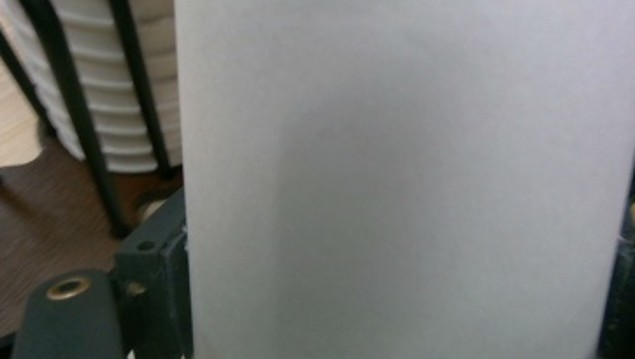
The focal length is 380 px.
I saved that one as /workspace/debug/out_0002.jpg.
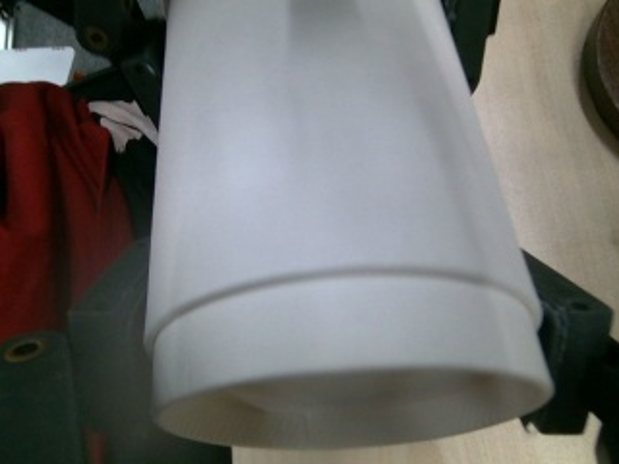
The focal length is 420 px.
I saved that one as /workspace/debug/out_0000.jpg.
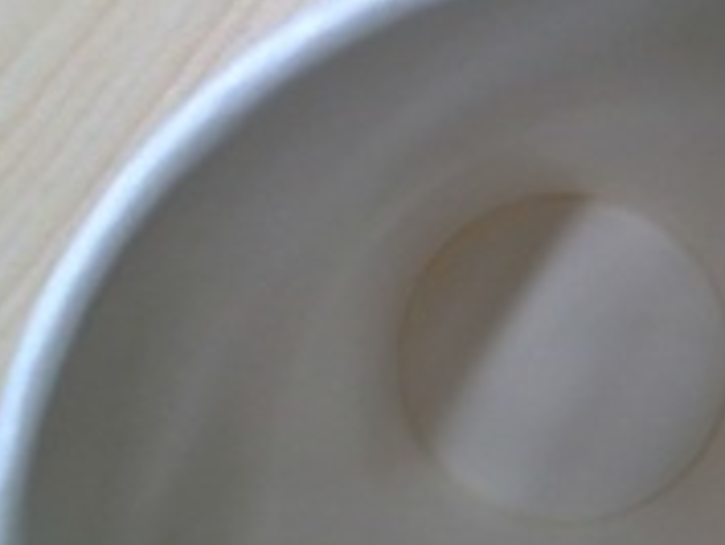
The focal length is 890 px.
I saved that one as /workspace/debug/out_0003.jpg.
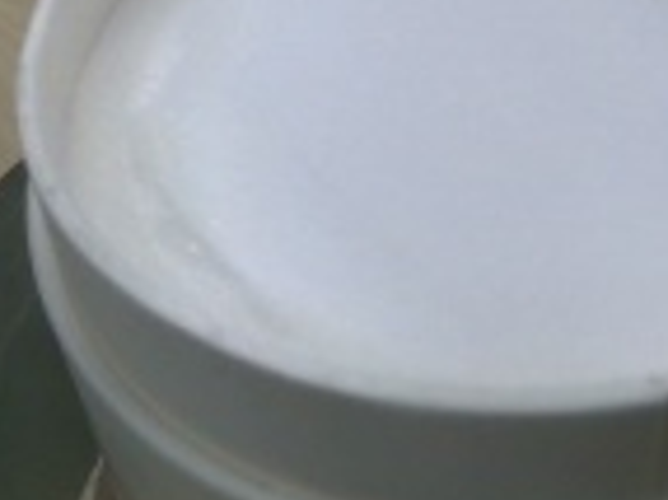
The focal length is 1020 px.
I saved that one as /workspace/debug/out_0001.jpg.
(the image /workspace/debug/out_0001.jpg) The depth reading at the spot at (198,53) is 3 inches.
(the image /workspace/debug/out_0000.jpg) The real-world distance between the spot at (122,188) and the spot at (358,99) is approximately 10 inches.
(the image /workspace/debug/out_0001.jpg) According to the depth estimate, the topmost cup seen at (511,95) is 3 inches from the camera.
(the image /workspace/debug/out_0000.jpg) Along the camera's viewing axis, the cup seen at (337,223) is 2 inches out.
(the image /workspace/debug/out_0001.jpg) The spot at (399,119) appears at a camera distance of 3 inches.
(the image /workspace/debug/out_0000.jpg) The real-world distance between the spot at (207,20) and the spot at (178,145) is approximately 1 inch.
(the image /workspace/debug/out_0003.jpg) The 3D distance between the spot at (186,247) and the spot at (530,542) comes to 4 inches.
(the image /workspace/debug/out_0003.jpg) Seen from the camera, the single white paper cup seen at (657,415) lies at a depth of 6 inches.
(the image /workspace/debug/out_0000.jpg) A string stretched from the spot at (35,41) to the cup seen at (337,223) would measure 57 inches.
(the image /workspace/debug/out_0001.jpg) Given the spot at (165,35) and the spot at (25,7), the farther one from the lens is the spot at (25,7).
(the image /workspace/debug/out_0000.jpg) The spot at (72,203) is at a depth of 9 inches.
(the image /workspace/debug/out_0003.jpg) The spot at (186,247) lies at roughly 3 inches from the camera.
